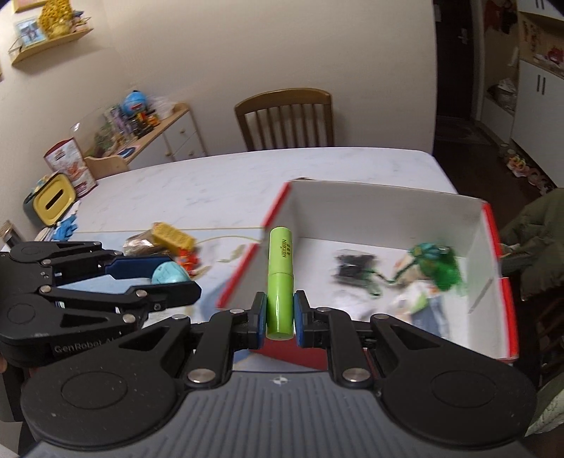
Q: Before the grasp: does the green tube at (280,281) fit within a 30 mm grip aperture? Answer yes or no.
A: Yes.
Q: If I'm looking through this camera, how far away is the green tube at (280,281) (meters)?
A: Somewhere near 0.141 m.
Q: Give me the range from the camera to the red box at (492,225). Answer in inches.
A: Roughly 9.2 in from the viewpoint.
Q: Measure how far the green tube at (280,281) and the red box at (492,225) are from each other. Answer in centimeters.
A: Close to 26.7 cm.
